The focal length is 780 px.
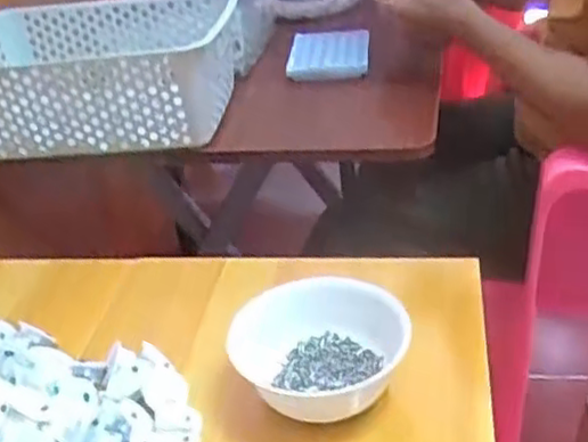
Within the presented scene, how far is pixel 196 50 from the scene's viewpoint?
2.429ft

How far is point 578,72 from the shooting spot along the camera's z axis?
732 millimetres

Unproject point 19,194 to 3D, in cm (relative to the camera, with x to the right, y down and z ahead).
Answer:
(-46.7, -4.6, 131.9)

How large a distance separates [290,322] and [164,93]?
316mm

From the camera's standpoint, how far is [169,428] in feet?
1.613

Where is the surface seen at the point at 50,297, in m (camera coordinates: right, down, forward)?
(-0.217, 0.069, 0.692)

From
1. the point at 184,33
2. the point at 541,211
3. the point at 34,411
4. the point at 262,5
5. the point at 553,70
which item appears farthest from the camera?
the point at 262,5

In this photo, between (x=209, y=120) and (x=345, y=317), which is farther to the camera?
(x=209, y=120)

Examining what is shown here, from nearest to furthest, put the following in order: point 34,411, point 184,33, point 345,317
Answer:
point 34,411 → point 345,317 → point 184,33

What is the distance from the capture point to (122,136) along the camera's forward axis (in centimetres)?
79.8

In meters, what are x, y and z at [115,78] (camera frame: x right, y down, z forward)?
(-0.174, -0.140, 0.756)

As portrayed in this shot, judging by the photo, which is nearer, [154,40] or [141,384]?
[141,384]

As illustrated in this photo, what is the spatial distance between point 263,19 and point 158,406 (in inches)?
26.63

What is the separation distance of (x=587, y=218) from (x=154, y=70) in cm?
47.1

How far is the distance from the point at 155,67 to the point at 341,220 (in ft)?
1.587

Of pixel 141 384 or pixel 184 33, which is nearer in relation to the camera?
pixel 141 384

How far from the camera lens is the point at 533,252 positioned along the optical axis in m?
0.905

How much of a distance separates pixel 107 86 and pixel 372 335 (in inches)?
15.36

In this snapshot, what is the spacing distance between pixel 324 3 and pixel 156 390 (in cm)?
80.3

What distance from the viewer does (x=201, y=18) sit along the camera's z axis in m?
0.918

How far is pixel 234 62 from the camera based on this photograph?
941mm

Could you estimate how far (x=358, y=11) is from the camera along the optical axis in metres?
1.195

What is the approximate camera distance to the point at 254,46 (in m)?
1.000
